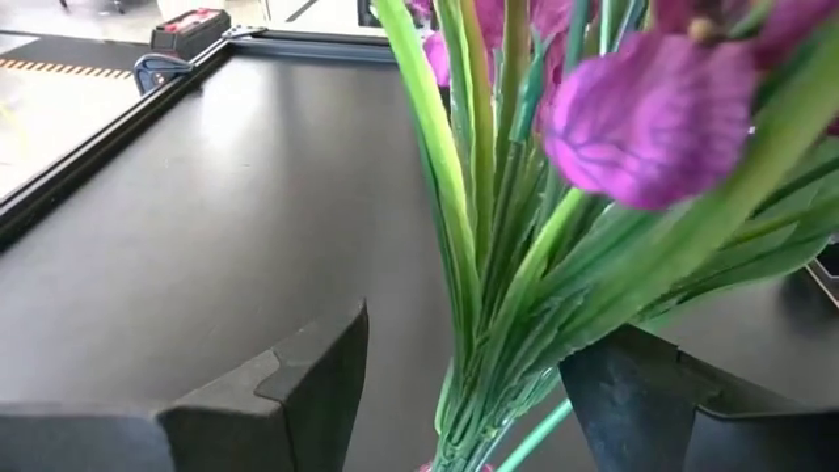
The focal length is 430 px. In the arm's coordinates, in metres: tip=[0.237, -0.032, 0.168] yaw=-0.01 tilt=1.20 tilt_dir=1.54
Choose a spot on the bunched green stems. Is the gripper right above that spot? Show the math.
Bunched green stems: pixel (492, 264)
Spot straight below the gripper: (462, 313)
Offset right in the picture ≈ 0.002 m
Offset up in the picture ≈ -0.007 m (measured parallel to the ground, though from here the point appears above the landing spot)
Picture right, in the arm's axes = (cos(yaw), sin(yaw)) = (cos(-0.01), sin(-0.01)) = (1.000, -0.010)
Picture up, in the arm's axes = (-sin(yaw), cos(yaw)) = (0.010, 1.000)
Move = offset right × picture right + offset up × picture up = 0.002 × (1.000, -0.010) + (-0.007) × (0.010, 1.000) = (0.002, -0.007) m
New position = tip + move = (0.237, -0.032) + (0.002, -0.007) = (0.239, -0.039) m
Length of the move = √(0.002² + (-0.007)²) = 0.007 m
Lined up (within 0.02 m)? 0.007 < 0.02, so yes
